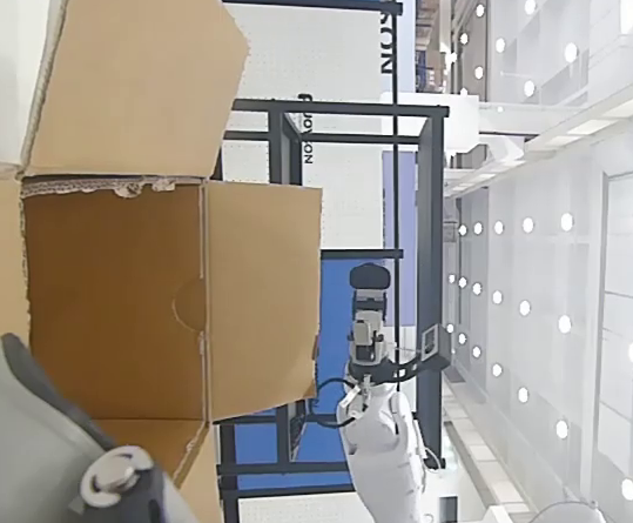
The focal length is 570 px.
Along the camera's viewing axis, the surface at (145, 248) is 54.5 centimetres out.
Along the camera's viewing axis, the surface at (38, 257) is 55.1 centimetres out.
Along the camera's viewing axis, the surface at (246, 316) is 56.4 centimetres out.
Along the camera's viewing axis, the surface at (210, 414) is 56.3 centimetres out.
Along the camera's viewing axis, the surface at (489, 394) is 762.1 centimetres out.
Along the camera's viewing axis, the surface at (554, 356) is 659.0 centimetres out.
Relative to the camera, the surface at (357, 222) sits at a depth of 336.1 centimetres.
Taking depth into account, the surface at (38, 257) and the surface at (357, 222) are 286.0 centimetres apart.
